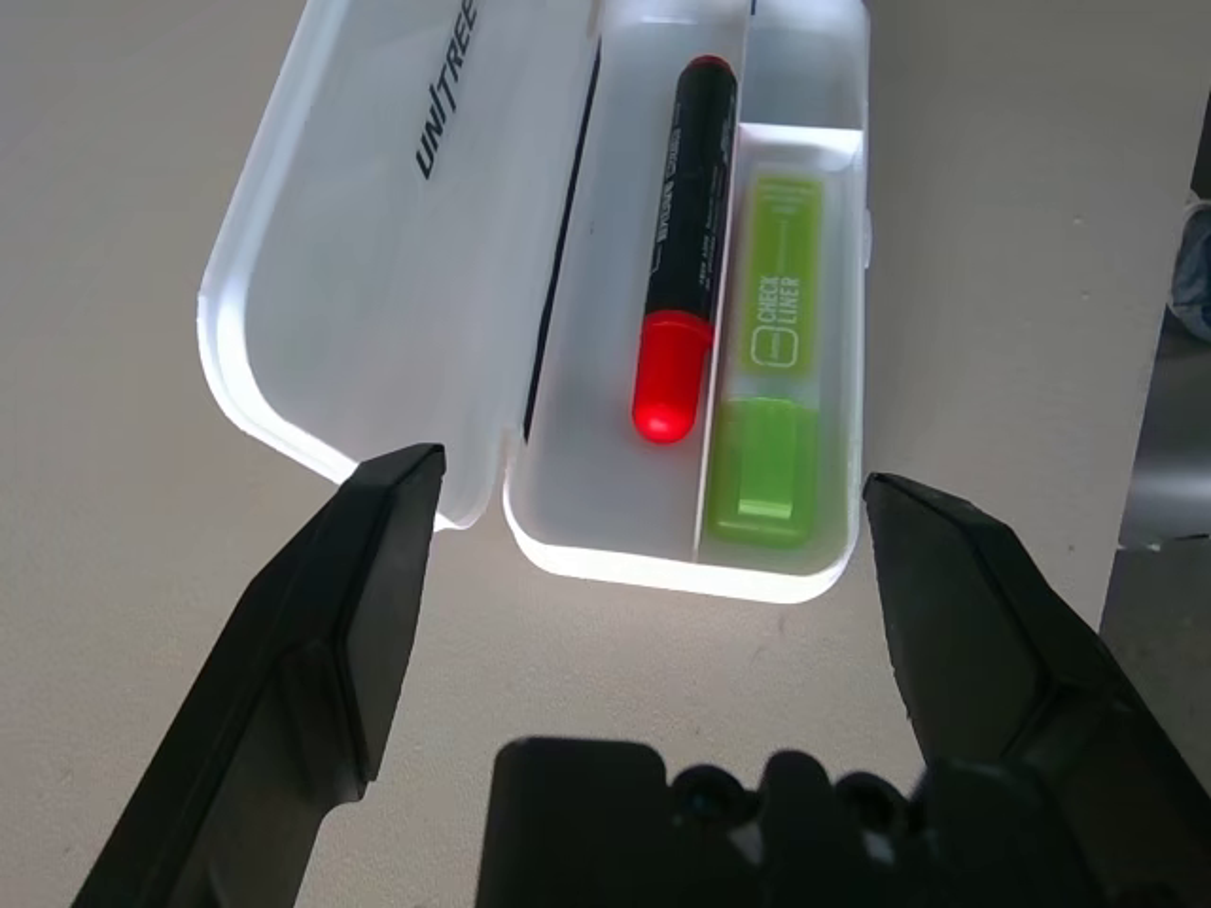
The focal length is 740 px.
* **true length of the red cap near (674, 341):** 0.03 m
* **the red-and-black marker near (687, 254) est. width:** 0.02 m
* **range to the lime-green highlighter near (763, 471):** 0.18 m
* **range to the red-and-black marker near (687, 254):** 0.20 m
